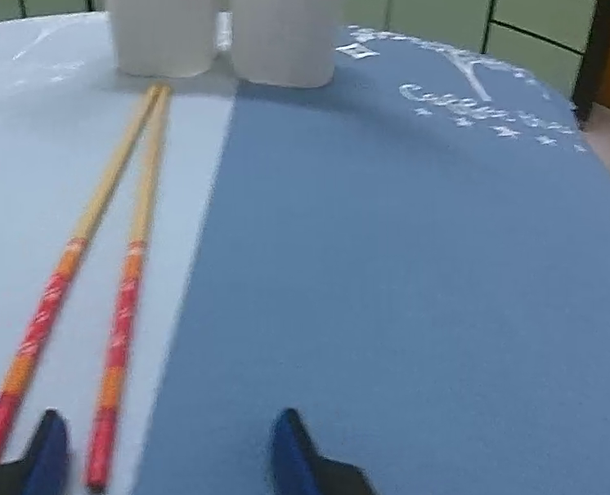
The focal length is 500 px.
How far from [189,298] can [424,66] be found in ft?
0.958

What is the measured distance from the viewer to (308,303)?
0.542ft

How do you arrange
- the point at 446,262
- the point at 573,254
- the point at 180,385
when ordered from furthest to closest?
the point at 573,254, the point at 446,262, the point at 180,385

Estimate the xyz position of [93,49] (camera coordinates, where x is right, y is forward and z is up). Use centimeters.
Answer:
(-14.9, 33.2, 15.4)

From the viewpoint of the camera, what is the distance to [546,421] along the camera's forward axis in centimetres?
14.2

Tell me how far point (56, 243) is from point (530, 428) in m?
0.177

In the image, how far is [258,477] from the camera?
0.117 metres

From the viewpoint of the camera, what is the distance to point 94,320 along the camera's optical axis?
14.6 centimetres

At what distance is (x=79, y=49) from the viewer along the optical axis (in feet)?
1.085

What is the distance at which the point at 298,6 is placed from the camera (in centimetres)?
26.8

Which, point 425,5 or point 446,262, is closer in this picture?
point 446,262

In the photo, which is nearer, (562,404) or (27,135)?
(562,404)

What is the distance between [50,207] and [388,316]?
0.140 m

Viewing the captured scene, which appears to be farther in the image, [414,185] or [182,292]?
[414,185]

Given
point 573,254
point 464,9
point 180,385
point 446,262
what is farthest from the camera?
point 464,9

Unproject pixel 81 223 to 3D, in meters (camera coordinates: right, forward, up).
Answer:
(-0.083, 0.175, 0.010)

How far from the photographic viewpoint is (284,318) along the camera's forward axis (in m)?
0.159

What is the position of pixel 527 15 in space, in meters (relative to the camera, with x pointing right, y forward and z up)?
(0.848, 1.542, 0.824)

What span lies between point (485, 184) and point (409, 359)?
126mm

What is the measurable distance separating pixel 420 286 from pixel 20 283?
14.3 centimetres

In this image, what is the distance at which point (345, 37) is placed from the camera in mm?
391

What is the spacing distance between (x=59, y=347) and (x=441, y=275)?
13.6cm

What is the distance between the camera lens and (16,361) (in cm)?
12.4
